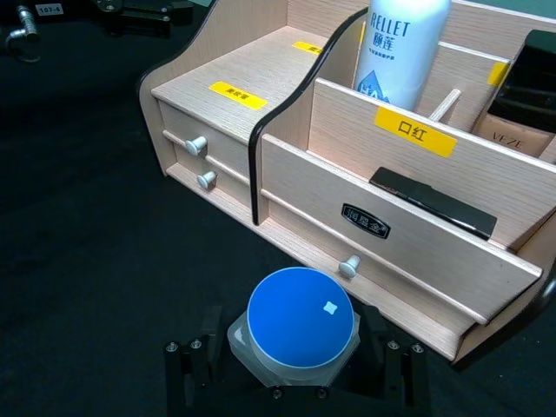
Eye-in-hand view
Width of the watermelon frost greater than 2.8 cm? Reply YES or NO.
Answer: YES
